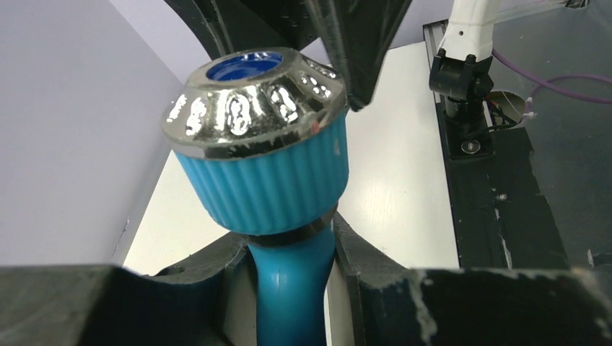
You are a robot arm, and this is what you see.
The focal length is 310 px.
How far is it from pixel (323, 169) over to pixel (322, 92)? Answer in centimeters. 1.8
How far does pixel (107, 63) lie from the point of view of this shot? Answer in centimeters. 75.1
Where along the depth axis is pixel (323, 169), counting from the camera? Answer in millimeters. 75
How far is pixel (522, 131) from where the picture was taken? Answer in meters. 0.528
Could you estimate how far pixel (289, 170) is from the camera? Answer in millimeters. 70
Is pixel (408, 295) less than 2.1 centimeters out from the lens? No.
